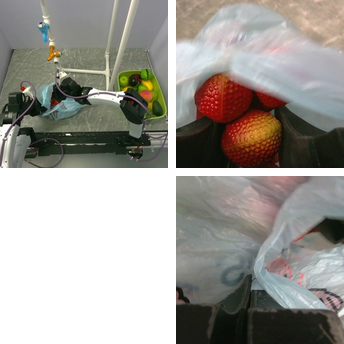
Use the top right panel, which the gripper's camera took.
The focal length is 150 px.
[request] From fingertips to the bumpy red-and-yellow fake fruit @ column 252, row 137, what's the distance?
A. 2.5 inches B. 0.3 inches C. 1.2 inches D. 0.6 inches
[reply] A. 2.5 inches
